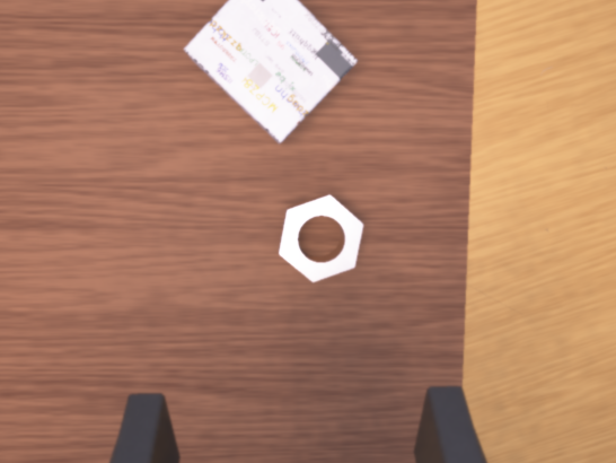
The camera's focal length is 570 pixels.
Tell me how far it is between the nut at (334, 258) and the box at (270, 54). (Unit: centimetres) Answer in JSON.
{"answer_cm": 10.4}
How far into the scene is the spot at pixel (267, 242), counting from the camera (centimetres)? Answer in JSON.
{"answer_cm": 30.7}
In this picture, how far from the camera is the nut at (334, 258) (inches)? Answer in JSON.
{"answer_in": 11.5}
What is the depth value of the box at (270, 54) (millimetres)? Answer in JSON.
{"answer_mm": 262}
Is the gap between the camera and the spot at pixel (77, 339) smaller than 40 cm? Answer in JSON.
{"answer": true}
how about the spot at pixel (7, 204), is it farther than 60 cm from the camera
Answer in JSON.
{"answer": false}
